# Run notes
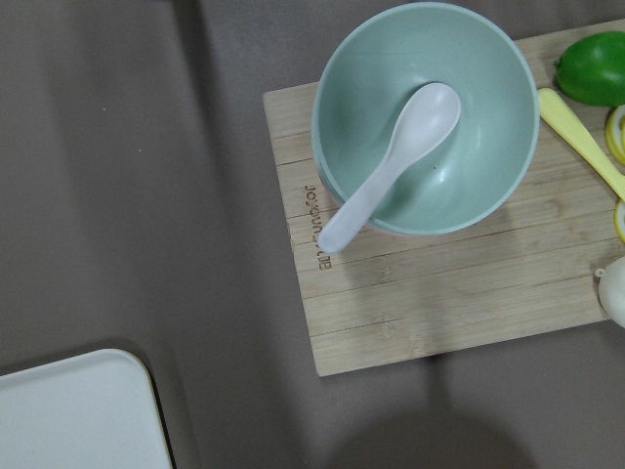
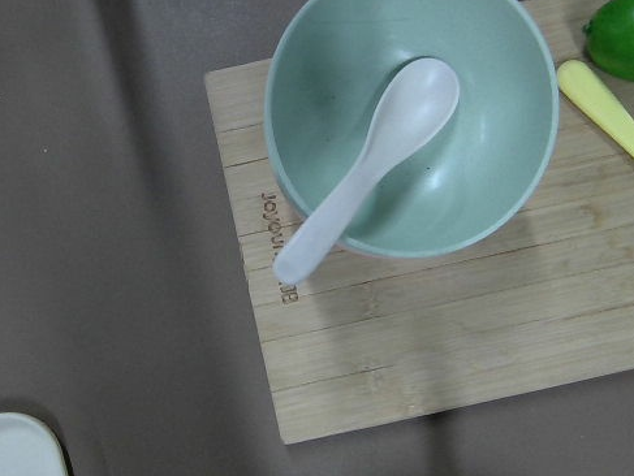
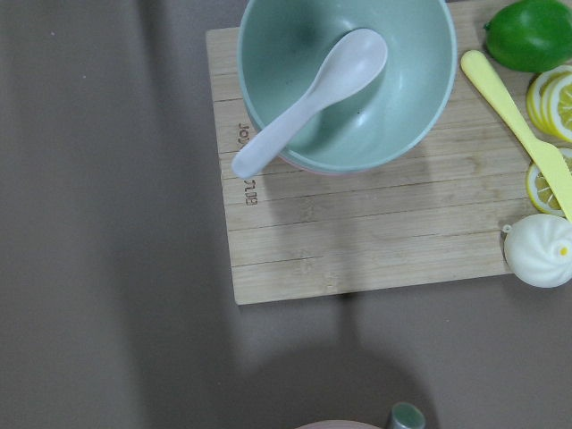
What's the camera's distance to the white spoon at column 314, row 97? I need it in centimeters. 26.9
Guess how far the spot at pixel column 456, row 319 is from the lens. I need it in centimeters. 36.0
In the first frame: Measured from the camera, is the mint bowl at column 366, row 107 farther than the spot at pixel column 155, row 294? No
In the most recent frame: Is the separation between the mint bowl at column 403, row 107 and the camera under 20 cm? No
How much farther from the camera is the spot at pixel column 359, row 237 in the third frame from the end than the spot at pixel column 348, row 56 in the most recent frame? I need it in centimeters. 7.9
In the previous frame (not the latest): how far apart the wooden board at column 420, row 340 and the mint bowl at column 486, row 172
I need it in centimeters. 11.7
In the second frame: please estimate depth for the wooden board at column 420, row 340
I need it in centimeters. 37.4
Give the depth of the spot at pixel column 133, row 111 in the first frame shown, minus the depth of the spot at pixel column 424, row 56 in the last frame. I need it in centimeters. 11.3
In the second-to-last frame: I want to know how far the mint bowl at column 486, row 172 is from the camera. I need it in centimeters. 31.3
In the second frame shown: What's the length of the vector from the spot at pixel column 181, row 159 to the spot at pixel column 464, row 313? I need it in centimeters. 20.4
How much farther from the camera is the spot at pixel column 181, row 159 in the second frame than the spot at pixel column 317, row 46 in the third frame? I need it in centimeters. 8.8
